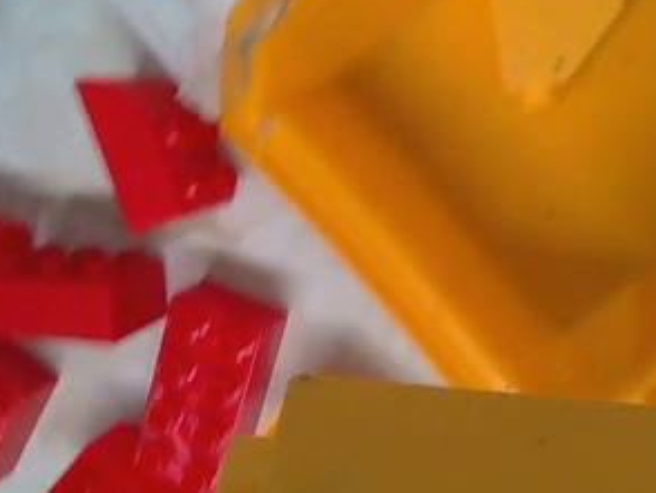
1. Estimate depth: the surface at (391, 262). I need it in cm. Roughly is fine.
about 22 cm
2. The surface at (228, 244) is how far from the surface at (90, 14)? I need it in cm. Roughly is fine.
about 9 cm
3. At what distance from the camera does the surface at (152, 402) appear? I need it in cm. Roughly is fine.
about 29 cm
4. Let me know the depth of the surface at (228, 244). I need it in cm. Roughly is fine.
about 29 cm
